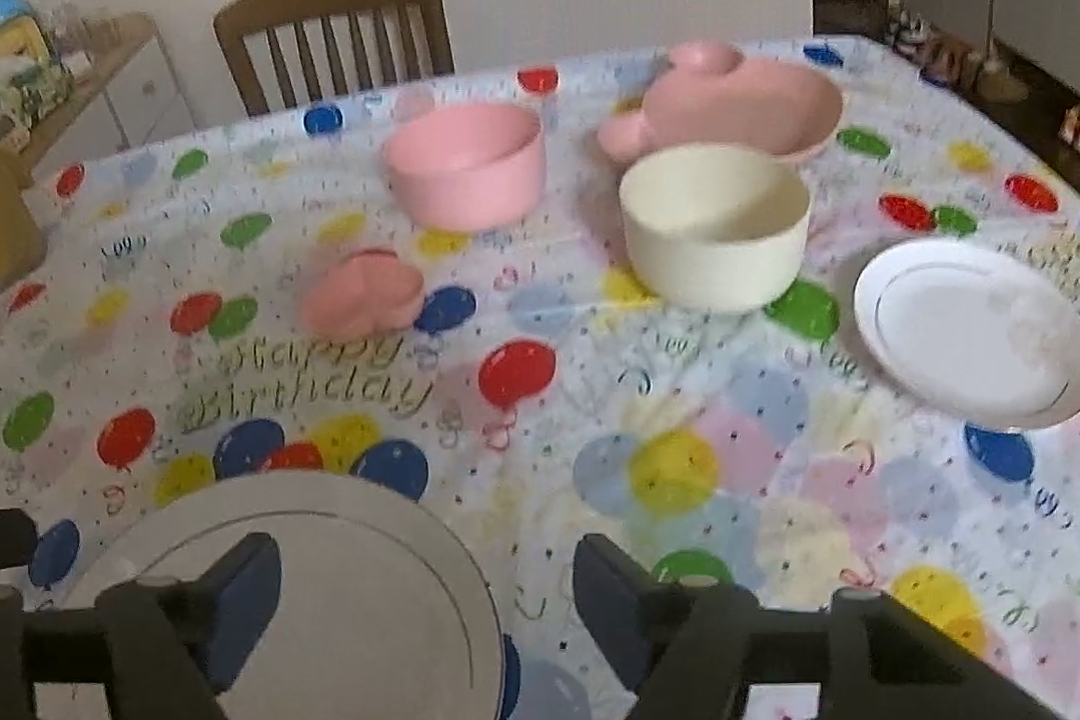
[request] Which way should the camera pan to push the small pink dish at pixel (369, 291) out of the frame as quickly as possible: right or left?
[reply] right
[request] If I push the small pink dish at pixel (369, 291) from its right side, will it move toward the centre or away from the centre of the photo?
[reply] away from the centre
